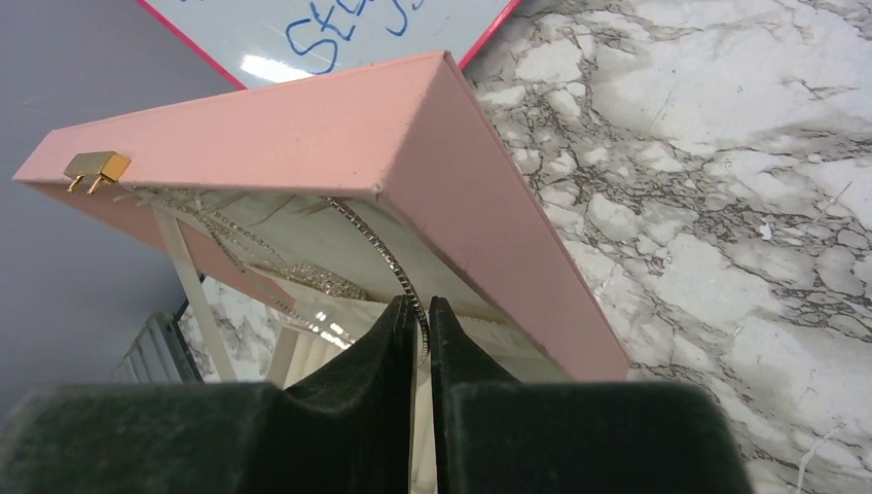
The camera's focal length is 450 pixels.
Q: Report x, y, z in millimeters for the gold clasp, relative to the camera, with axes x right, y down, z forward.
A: (-92, -23, 120)
